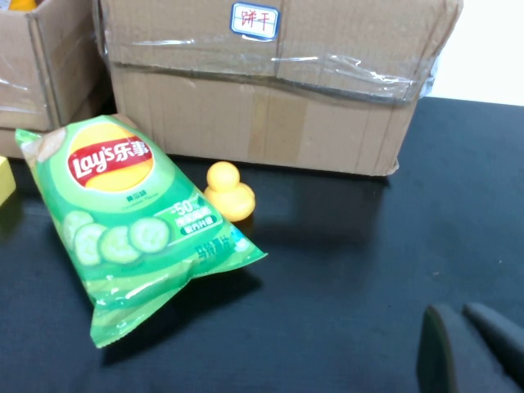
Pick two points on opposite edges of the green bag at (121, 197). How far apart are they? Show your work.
Actual size: about 15.7 cm
Opposite edges: (79, 122), (176, 292)
Apparent size = sqrt((176 - 79)^2 + (292 - 122)^2) = 196 px
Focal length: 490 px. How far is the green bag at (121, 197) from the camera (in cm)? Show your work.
Distance = focal length * actual size / apparent size = 490 * 15.7 / 196 = 39.2 cm
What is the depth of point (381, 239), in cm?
44.8
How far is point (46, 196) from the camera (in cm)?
38.3
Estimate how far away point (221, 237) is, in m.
0.383
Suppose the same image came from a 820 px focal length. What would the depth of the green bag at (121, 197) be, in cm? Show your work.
Distance = focal length * actual size / apparent size = 820 * 15.7 / 196 = 65.7 cm
